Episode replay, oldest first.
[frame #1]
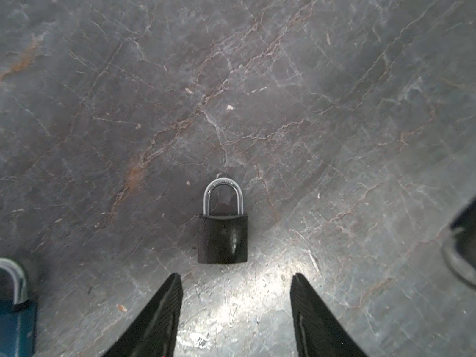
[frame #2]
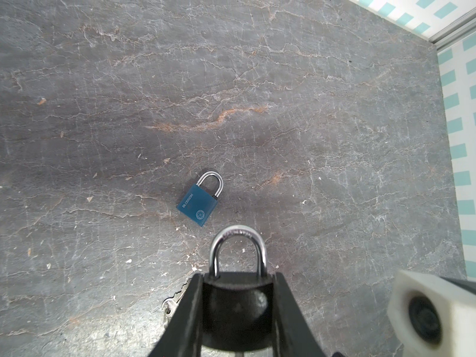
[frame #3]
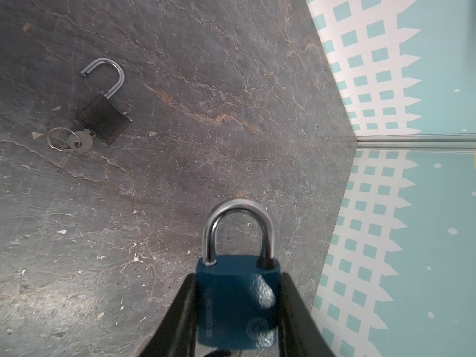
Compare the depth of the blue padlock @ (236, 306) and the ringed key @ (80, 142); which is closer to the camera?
Looks like the blue padlock.
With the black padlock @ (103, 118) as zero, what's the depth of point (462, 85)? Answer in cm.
By about 27.0 centimeters.
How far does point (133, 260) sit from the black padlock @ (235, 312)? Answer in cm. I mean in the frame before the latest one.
Around 18.5 centimeters.
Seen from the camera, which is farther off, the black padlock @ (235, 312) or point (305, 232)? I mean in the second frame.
Point (305, 232) lies farther out.
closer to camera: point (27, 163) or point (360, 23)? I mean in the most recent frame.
Point (27, 163) is nearer.
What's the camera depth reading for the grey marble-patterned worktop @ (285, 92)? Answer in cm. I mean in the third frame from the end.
Somewhere near 14.1 centimeters.
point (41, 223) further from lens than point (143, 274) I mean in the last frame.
Nope.
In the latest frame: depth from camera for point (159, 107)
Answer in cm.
I'd estimate 21.3 centimeters.
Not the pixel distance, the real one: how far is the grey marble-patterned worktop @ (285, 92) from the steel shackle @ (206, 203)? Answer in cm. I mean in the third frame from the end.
About 9.2 centimeters.
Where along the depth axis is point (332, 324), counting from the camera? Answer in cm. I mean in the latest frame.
I'd say 55.5 centimeters.
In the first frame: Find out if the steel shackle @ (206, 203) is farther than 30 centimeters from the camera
Nope.
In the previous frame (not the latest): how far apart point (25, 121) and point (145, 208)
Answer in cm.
Straight line: 14.8 centimeters.
